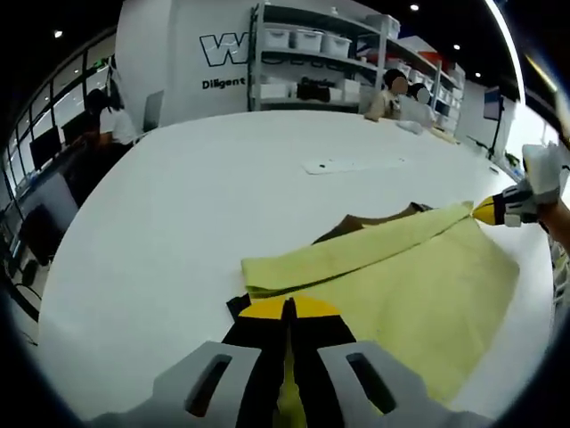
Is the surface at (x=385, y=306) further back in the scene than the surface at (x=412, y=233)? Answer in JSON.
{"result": false}

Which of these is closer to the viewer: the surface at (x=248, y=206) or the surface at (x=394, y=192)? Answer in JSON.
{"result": "surface at (x=248, y=206)"}

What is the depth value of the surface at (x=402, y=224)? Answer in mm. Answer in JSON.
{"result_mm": 191}

